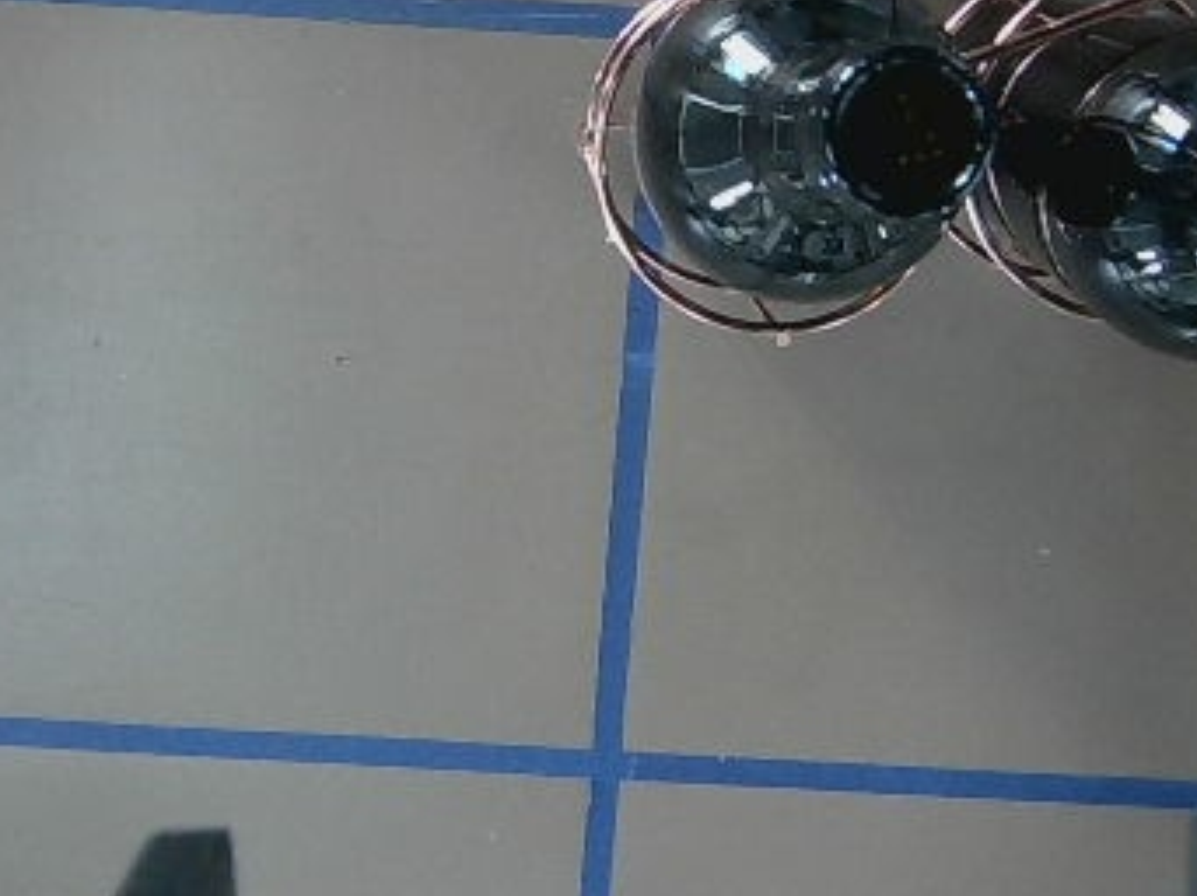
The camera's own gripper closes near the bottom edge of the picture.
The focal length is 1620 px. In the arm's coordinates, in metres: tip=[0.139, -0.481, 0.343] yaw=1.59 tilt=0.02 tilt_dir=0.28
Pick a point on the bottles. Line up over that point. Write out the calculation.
Bottles: at (803, 141)
Going straight down, the gripper lands at: (618, 324)
Error right in the picture ≈ 0.024 m
Error up in the picture ≈ 0.067 m
Picture right, in the arm's axes = (cos(yaw), sin(yaw)) = (cos(1.59), sin(1.59)) = (-0.019, 1.000)
Picture up, in the arm's axes = (-sin(yaw), cos(yaw)) = (-1.000, -0.019)
Move = error right × picture right + error up × picture up = 0.024 × (-0.019, 1.000) + 0.067 × (-1.000, -0.019) = (-0.067, 0.023) m
Goal = tip + move = (0.139, -0.481) + (-0.067, 0.023) = (0.072, -0.458) m
Distance to move = √((-0.067)² + 0.023²) = 0.071 m
Lined up to begin with (within 0.02 m)? 0.071 ≥ 0.02, so no
